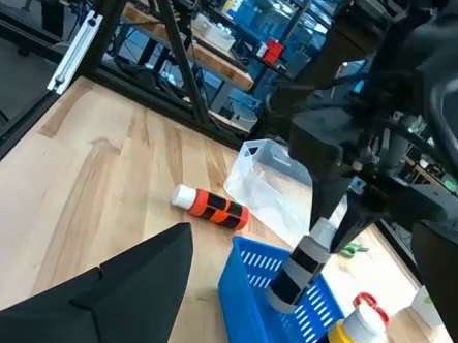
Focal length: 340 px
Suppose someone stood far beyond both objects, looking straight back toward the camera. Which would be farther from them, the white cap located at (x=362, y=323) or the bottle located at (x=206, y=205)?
the white cap
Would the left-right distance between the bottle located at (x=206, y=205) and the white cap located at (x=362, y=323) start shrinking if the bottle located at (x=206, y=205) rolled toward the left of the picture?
no
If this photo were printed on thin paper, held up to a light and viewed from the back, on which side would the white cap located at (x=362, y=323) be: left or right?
left
